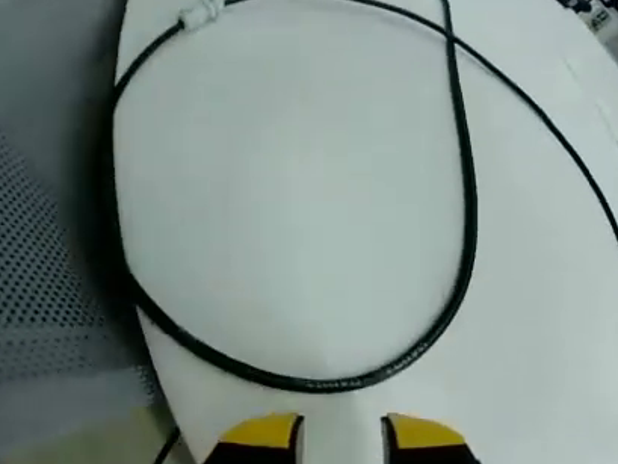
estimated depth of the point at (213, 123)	157 millimetres.
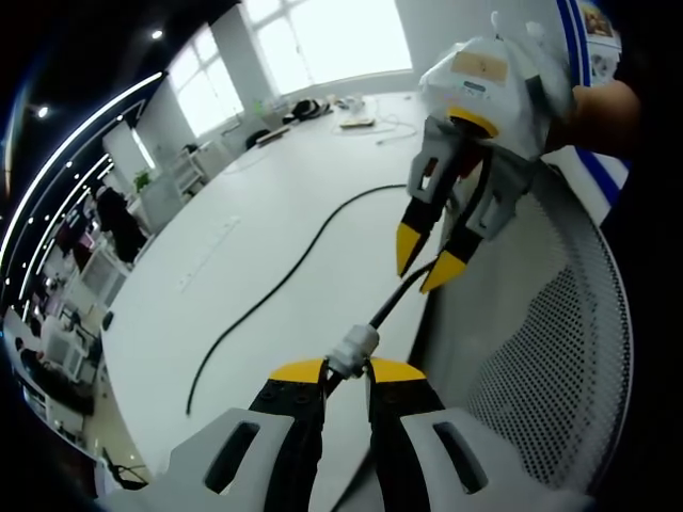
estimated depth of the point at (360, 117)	1044 millimetres.
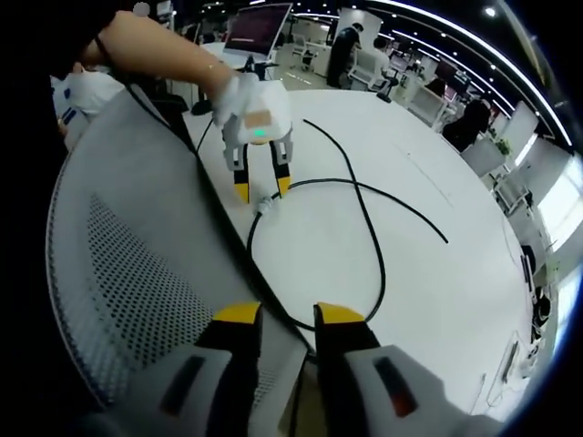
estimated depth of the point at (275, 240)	303 millimetres.
